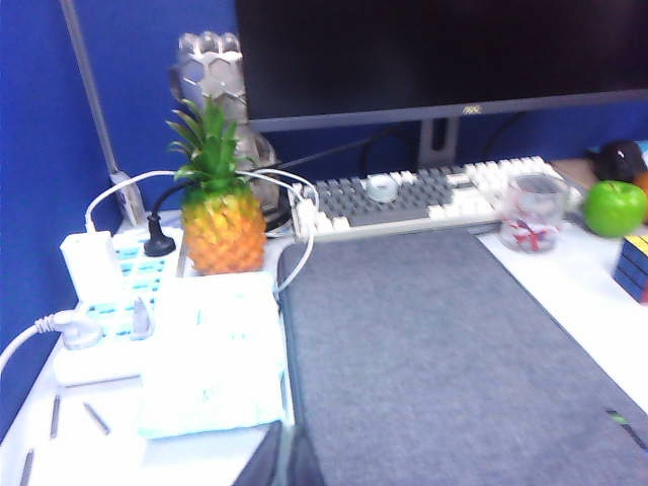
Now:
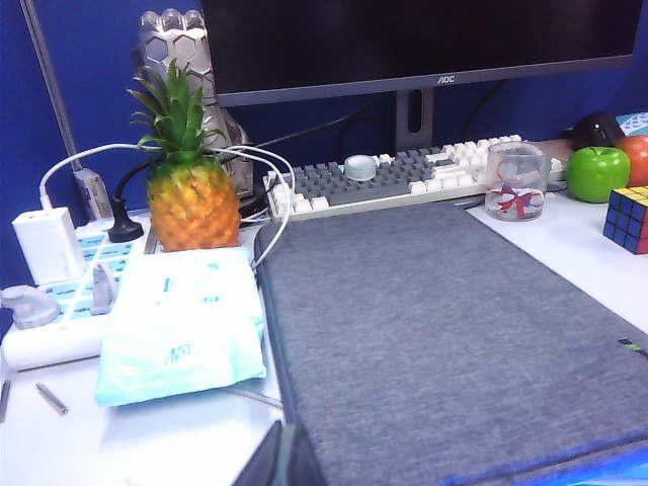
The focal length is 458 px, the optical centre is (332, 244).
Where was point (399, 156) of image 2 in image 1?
[420, 174]
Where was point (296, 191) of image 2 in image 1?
[319, 209]
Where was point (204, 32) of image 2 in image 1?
[239, 56]
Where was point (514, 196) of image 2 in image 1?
[529, 232]
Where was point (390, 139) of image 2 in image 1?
[413, 154]
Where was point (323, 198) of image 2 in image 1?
[344, 219]
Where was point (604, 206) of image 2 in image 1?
[618, 245]
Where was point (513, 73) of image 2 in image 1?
[541, 103]
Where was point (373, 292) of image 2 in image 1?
[385, 333]
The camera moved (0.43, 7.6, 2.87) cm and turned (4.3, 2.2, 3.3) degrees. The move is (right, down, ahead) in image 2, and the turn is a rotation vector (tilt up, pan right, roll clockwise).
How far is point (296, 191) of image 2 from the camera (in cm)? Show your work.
Match in image 1: (319, 209)
Lens distortion: small
Corrected for the turn = (319, 209) rotated by (-4.3, -2.2, -3.3) degrees = (300, 245)
Disparity in y = 245 − 191 = 54 px
Pixels from centre = 245 − 244 = 1 px
Depth = (focal length × move down − pixels from centre × move ahead) / disparity = (458 × 7.6 − 1 × 2.87) / 54 = (3480.8 − 2.87) / 54 = 3477.93 / 54 = 64.4 cm
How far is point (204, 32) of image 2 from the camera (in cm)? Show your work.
Match in image 1: (239, 56)
Lens distortion: small
Corrected for the turn = (239, 56) rotated by (-4.3, -2.2, -3.3) degrees = (214, 100)
Disparity in y = 100 − 32 = 68 px
Pixels from centre = 100 − 244 = -144 px
Depth = (focal length × move down − pixels from centre × move ahead) / disparity = (458 × 7.6 − (-144) × 2.87) / 68 = (3480.8 − (-413.28)) / 68 = 3894.08 / 68 = 57.3 cm
